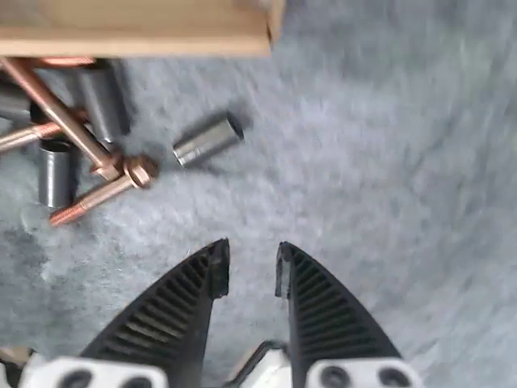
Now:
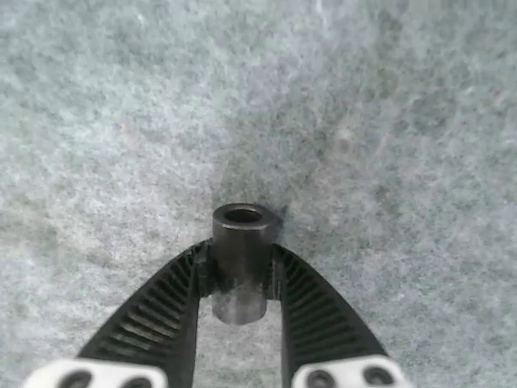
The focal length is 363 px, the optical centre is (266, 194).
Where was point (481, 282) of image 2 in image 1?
out of view
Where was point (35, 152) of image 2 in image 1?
[279, 124]
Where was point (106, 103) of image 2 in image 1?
[327, 95]
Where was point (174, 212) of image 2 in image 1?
[353, 160]
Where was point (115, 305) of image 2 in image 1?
[305, 218]
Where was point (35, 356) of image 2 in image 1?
[247, 250]
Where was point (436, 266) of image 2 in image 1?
[506, 195]
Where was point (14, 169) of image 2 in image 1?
[263, 133]
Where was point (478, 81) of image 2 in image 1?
out of view
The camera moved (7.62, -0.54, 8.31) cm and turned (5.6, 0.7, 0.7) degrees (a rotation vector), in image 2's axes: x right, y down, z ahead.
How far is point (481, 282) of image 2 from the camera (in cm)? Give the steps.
Same point in image 1: out of view, so can't triangulate
Depth by eye ≈ 12.9 cm
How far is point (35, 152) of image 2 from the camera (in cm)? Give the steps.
Same point in image 1: (279, 124)
Lens distortion: small
Without the rotation = (279, 124) rotated by (-5.6, -0.7, -0.7) degrees = (274, 160)
Shift in x = 274 - 35 = 239 px
Pixels from centre = 274 - 266 = 8 px
Depth = (focal length * move right - pixels from centre * move ahead) / shift = (363 * 7.62 - 8 * 8.31) / 239 = (2766.06 - 66.48) / 239 = 2699.58 / 239 = 11.3 cm
